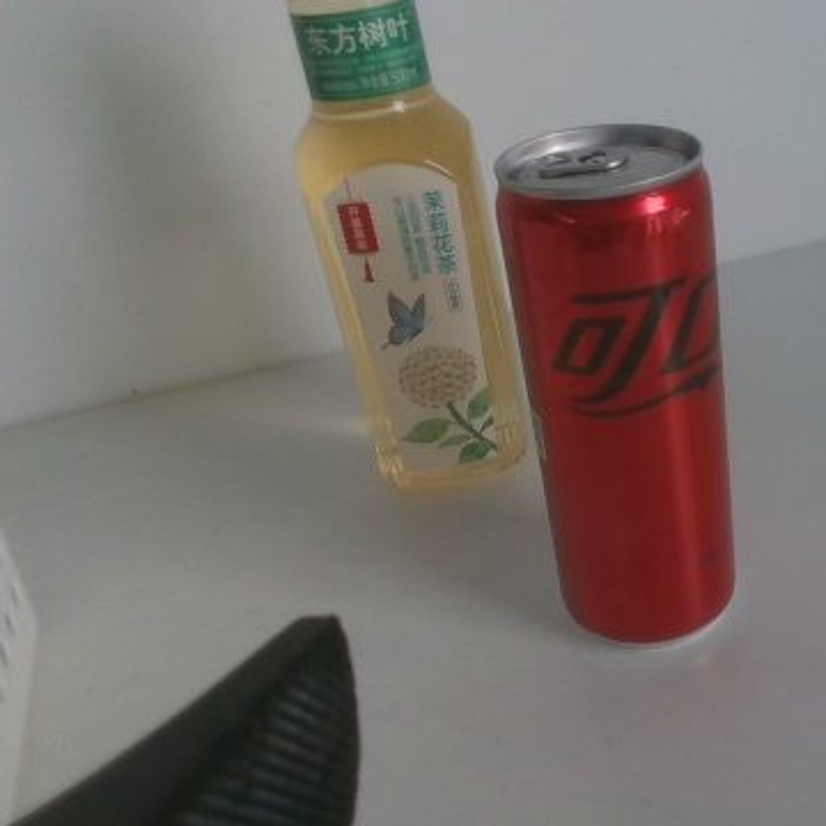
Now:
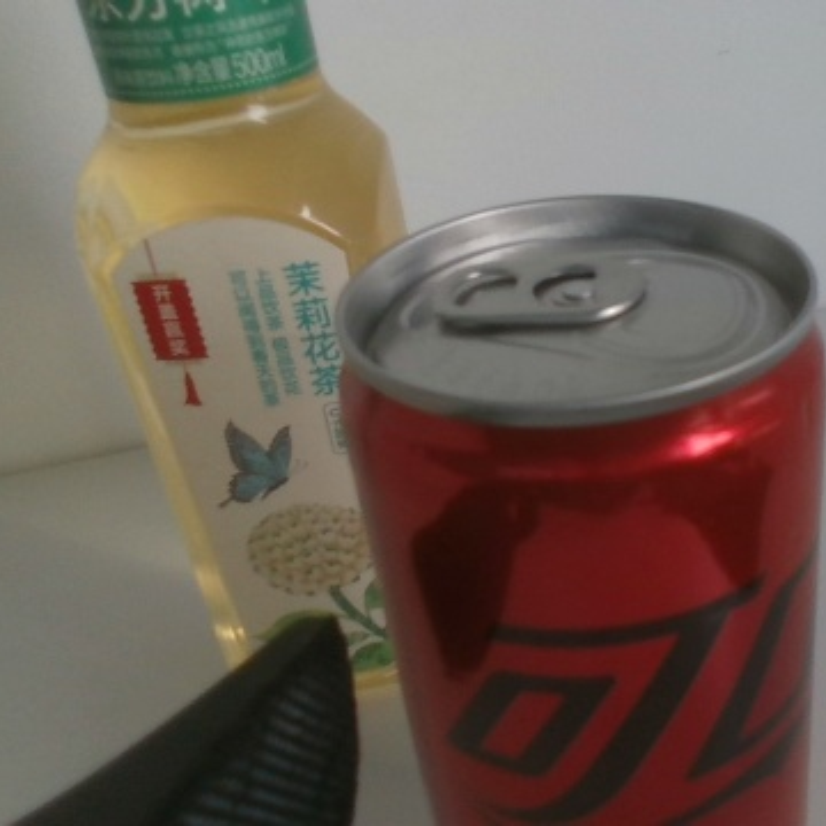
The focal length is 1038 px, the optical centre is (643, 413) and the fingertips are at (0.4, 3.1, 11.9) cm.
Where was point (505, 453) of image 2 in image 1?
[573, 213]
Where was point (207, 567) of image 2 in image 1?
[370, 394]
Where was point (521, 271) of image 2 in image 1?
[572, 155]
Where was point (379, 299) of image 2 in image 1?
[513, 167]
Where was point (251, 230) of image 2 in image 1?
[404, 172]
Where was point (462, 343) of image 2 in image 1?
[550, 180]
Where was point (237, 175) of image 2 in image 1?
[393, 141]
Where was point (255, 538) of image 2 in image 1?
[403, 368]
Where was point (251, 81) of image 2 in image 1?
[399, 86]
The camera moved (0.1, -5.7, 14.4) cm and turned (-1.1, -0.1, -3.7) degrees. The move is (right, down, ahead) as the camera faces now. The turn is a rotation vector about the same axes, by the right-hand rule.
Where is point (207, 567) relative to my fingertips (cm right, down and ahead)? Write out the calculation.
Same point in image 1: (370, 394)
Lens distortion: small
Without the rotation = (370, 394) rotated by (1.1, 0.1, 3.7) degrees = (374, 357)
Disparity in y = 357 − 567 = -210 px
Pixels from centre = 357 − 413 = -56 px
Depth = (focal length × move down − pixels from centre × move ahead) ÷ disparity = (1038 × (-5.7) − (-56) × 14.4) ÷ (-210) = (-5916.6 − (-806.4)) ÷ (-210) = -5110.2 ÷ (-210) = 24.3 cm
Right of the camera = (x − centre x) × depth ÷ focal length = (207 − 643) × 24.3 ÷ 1038 = -10.2 cm
Down from the camera = (y − centre y) × depth ÷ focal length = (567 − 413) × 24.3 ÷ 1038 = 3.6 cm
From the fingertips = (right, down, depth) − fingertips = (-10.2, 3.6, 24.3) − (0.4, 3.1, 11.9) = (-10.6, 0.5, 12.4) cm
Between the fingers? no
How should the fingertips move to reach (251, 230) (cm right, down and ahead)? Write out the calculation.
Same point in image 1: (404, 172)
Lens distortion: small
Without the rotation = (404, 172) rotated by (1.1, 0.1, 3.7) degrees = (422, 136)
Disparity in x = 422 − 251 = 171 px
Pixels from centre = 422 − 643 = -221 px
Depth = (focal length × move right − pixels from centre × move ahead) ÷ disparity = (1038 × 0.1 − (-221) × 14.4) ÷ 171 = (103.8 − (-3182.4)) ÷ 171 = 3286.2 ÷ 171 = 19.2 cm
Right of the camera = (x − centre x) × depth ÷ focal length = (251 − 643) × 19.2 ÷ 1038 = -7.3 cm
Down from the camera = (y − centre y) × depth ÷ focal length = (230 − 413) × 19.2 ÷ 1038 = -3.4 cm
From the fingertips = (right, down, depth) − fingertips = (-7.3, -3.4, 19.2) − (0.4, 3.1, 11.9) = (-7.7, -6.5, 7.3) cm
Between the fingers? no
